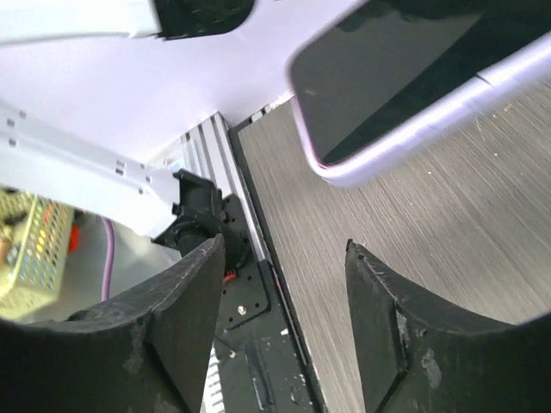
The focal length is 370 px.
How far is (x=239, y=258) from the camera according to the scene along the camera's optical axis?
19.37 inches

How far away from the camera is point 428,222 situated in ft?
1.35

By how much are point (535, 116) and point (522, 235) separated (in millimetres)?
147

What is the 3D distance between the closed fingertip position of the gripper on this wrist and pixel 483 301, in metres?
0.29

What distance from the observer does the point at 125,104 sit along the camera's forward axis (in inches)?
25.82

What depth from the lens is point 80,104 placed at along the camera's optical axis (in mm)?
634

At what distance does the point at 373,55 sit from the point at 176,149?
24.85 inches

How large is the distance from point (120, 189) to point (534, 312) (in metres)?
0.40

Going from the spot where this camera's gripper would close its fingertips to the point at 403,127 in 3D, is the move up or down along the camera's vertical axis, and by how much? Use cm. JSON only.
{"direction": "up", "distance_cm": 4.3}

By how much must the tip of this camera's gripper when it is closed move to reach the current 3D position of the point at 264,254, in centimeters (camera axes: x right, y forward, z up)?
(-1.7, 35.2, -4.7)

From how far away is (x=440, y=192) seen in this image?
0.42m

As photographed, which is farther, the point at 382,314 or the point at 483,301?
the point at 483,301

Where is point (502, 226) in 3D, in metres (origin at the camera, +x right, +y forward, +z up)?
(0.231, 0.368, -0.021)

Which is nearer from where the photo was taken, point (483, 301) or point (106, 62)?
point (483, 301)

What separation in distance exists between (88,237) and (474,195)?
26.56 inches

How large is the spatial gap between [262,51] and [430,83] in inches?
22.87

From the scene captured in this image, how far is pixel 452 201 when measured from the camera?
407 mm

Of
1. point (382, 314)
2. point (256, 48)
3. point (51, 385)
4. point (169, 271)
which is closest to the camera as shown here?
point (51, 385)

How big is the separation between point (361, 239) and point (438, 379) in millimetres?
393

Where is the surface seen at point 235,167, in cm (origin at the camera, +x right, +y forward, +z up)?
(-6.5, 61.7, 6.4)

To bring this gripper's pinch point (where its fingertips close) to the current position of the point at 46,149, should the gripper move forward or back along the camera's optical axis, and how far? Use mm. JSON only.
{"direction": "forward", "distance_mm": 168}

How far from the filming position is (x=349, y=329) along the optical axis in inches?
15.66

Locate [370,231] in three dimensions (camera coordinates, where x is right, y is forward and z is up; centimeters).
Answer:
(11.4, 44.0, -3.0)

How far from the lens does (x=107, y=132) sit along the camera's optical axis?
2.249 ft

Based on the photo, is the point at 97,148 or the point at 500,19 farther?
the point at 97,148

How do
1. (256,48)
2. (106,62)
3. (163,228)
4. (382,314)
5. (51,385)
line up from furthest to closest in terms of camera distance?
1. (256,48)
2. (106,62)
3. (163,228)
4. (382,314)
5. (51,385)

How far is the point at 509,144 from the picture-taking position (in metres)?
0.41
